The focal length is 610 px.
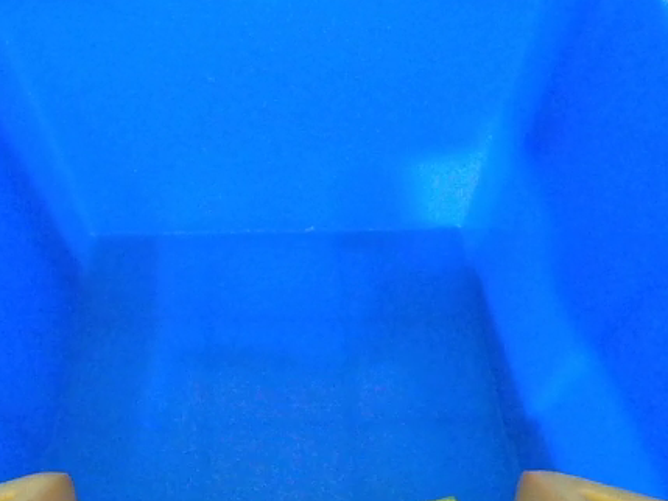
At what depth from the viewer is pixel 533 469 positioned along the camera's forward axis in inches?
6.10

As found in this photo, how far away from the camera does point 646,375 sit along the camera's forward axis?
4.36 inches

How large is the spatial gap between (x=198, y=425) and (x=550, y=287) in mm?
98

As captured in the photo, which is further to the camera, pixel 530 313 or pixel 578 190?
pixel 530 313

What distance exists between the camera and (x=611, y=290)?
4.82 inches

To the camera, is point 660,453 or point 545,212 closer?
point 660,453

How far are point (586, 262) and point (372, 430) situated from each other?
0.235ft

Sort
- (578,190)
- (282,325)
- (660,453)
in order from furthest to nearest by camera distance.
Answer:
1. (282,325)
2. (578,190)
3. (660,453)

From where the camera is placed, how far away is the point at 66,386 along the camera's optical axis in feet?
0.557

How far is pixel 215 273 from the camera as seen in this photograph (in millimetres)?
195

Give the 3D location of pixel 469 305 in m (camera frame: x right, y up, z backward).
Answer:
(0.042, -0.017, -0.192)

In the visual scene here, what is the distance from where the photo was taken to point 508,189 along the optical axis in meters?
0.172

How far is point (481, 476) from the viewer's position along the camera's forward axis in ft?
0.526

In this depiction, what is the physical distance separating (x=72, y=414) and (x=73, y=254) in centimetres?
5.2

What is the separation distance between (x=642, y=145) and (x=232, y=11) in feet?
0.312

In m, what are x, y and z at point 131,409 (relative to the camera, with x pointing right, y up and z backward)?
(-0.057, -0.045, -0.166)

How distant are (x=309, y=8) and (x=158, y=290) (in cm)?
9.6

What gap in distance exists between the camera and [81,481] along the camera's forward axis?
6.05 inches

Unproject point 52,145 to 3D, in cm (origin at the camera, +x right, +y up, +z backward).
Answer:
(-8.1, 3.0, -17.2)

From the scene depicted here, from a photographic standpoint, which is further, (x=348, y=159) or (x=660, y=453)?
(x=348, y=159)

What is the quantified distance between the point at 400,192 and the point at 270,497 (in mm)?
100

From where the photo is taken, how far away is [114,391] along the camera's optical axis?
0.555ft

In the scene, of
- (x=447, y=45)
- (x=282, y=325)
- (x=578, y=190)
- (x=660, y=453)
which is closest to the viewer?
(x=660, y=453)
